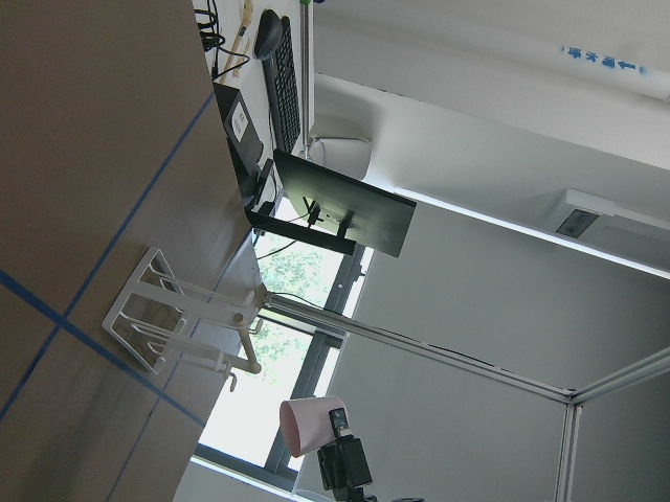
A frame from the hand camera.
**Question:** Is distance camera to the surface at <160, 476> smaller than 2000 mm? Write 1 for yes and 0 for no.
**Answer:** 1

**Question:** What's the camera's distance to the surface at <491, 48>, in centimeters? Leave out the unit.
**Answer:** 229.1

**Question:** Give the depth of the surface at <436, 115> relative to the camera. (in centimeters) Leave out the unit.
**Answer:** 228.6

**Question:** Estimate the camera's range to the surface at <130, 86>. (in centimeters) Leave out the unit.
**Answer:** 55.0

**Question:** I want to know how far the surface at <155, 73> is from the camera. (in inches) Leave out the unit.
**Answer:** 23.1

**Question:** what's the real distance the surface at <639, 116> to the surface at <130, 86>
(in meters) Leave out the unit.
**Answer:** 2.355

